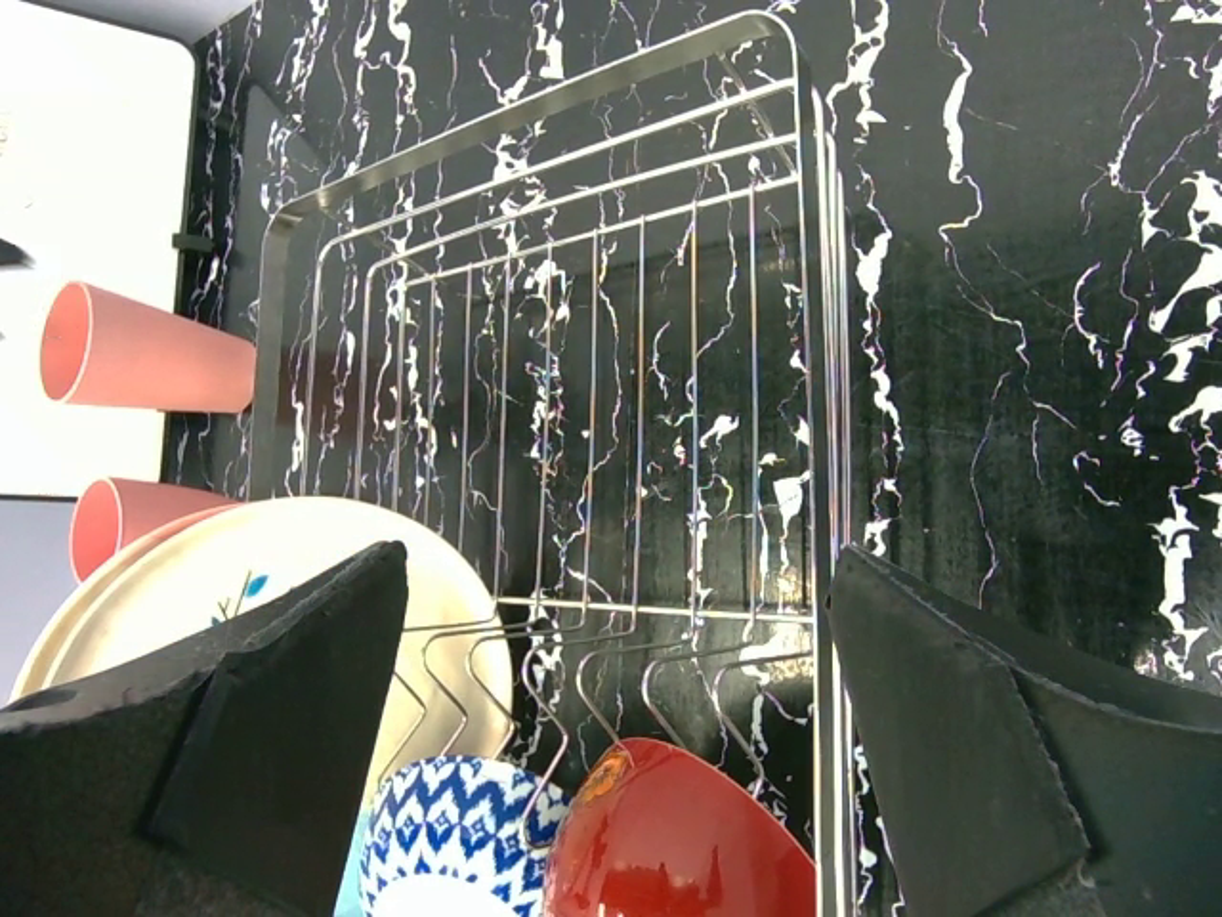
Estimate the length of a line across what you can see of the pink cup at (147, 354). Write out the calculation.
Physical span ≈ 7.0 cm
Endpoints: (144, 405), (151, 308)
Span in the image = √((151 − 144)² + (405 − 308)²) = 97 px
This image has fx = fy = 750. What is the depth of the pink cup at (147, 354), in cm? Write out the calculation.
Distance from the camera = focal length × physical span / span in the image = 750 × 7.0 / 97 = 54.1 cm
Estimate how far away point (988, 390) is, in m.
0.301
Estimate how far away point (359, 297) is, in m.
0.538
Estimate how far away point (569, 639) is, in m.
0.404
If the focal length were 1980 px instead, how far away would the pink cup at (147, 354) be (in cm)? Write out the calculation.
Distance from the camera = focal length × physical span / span in the image = 1980 × 7.0 / 97 = 142.9 cm
